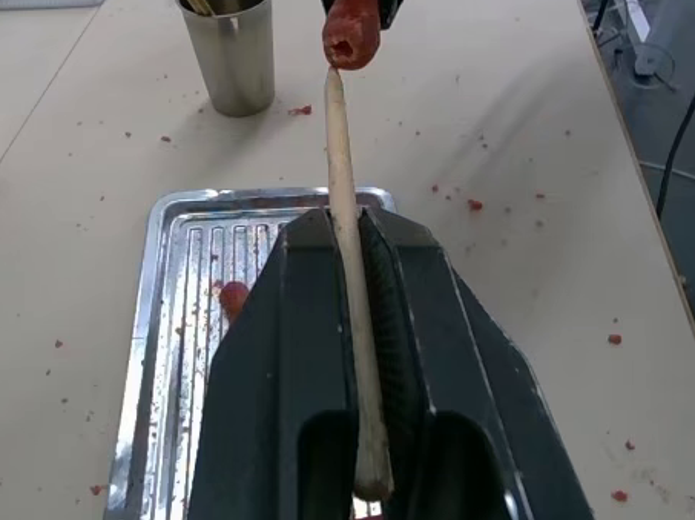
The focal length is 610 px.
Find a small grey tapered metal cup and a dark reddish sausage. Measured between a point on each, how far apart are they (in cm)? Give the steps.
Small grey tapered metal cup: pixel (230, 42), depth ≈ 36.3 cm
Dark reddish sausage: pixel (353, 26), depth ≈ 15.2 cm
Difference in the image plane ≈ 7.3 cm
Depth difference = 36.3 - 15.2 = 21.1 cm
Straight-line distance = √(difference in the image plane² + depth difference²) = √(7.3² + 21.1²) = 22.3 cm
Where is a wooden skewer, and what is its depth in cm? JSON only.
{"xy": [373, 471], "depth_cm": 6.5}
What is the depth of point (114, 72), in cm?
45.8
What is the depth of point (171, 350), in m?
0.282
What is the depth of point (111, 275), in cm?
32.1
